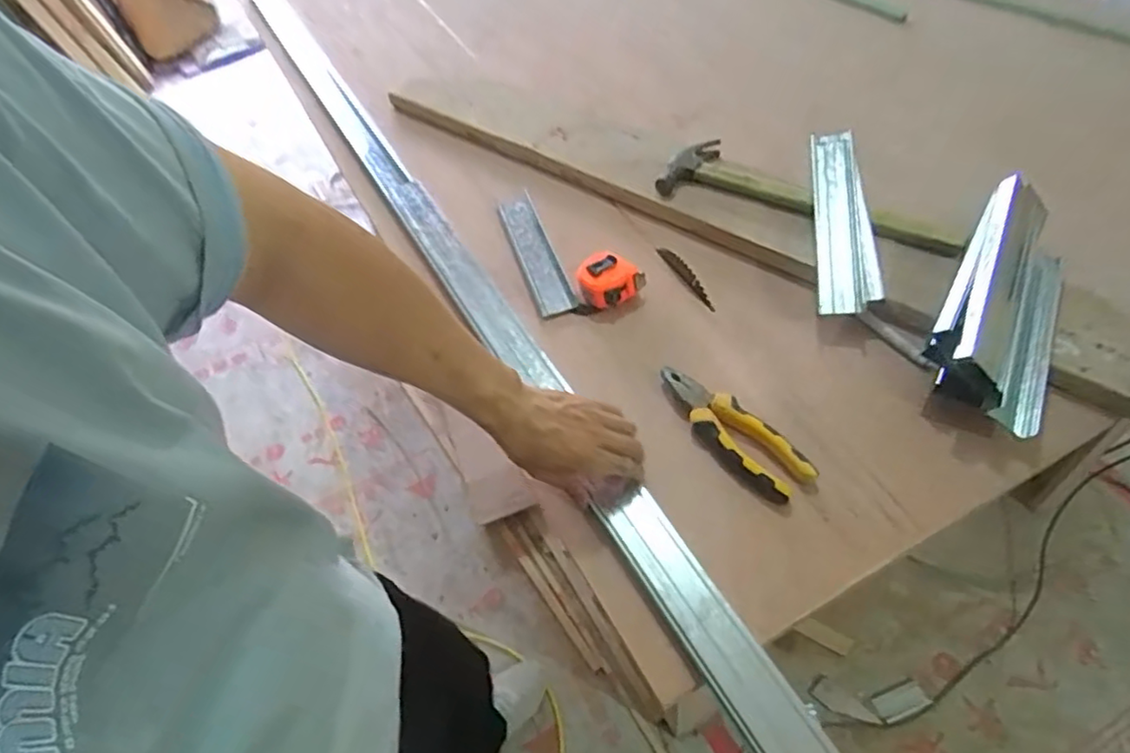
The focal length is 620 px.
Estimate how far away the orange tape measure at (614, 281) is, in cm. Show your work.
Opposite edges: (575, 281), (645, 281)
True size across the view ≈ 8.7 cm
Size in the image = 645 - 575 = 70 px
Depth = focal length * true size / size in the image = 620 * 8.7 / 70 = 77.1 cm
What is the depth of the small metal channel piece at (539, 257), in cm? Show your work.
Opposite edges: (506, 201), (563, 315)
True size across the view ≈ 17.1 cm
Size in the image = sqrt((563 - 506)^2 + (315 - 201)^2) = 127 px
Depth = focal length * true size / size in the image = 620 * 17.1 / 127 = 83.5 cm
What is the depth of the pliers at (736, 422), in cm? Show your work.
Opposite edges: (664, 367), (810, 488)
True size across the view ≈ 19.8 cm
Size in the image = sqrt((810 - 664)^2 + (488 - 367)^2) = 190 px
Depth = focal length * true size / size in the image = 620 * 19.8 / 190 = 64.6 cm
